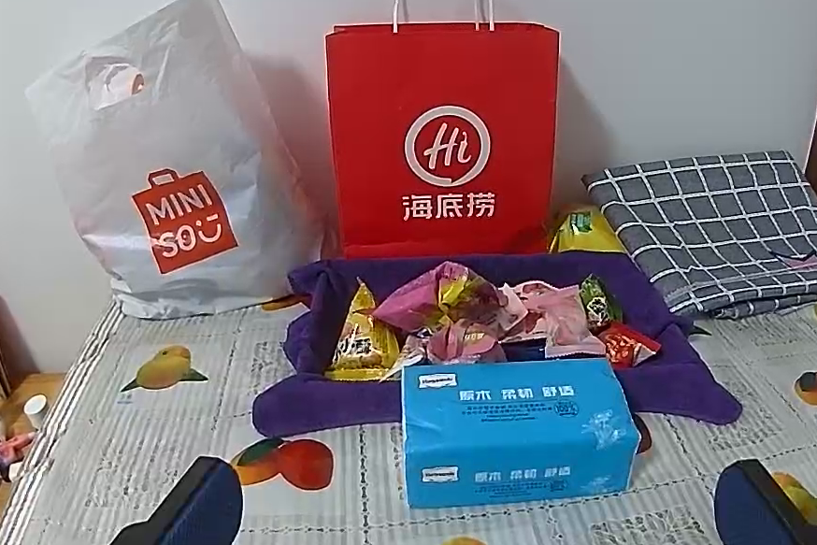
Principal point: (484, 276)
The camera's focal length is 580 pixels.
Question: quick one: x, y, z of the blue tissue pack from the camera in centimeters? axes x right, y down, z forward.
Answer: (3.5, 8.3, 36.2)

